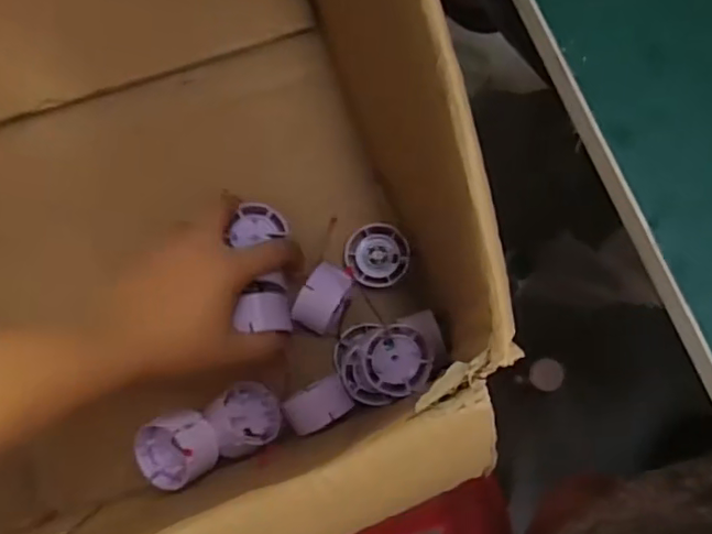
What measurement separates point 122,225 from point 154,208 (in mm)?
25

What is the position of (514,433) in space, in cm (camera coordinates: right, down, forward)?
(25.5, 26.5, 98.9)

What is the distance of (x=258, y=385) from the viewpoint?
1.591 feet

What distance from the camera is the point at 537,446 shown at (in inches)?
37.32

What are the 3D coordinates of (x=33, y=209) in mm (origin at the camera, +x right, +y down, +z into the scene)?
(-223, -40, 521)

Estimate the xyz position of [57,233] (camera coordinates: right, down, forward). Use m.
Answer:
(-0.205, -0.023, 0.516)

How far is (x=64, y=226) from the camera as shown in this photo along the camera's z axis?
0.52m

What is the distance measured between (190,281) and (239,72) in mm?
206

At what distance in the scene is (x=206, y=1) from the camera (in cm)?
54.5

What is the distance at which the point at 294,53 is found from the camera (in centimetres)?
54.1

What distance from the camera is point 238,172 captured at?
1.766ft

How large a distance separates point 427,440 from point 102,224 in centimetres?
36.2

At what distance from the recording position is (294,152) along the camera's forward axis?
0.54m

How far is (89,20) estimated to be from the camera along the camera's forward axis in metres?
0.55

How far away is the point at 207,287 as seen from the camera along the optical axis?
0.42m
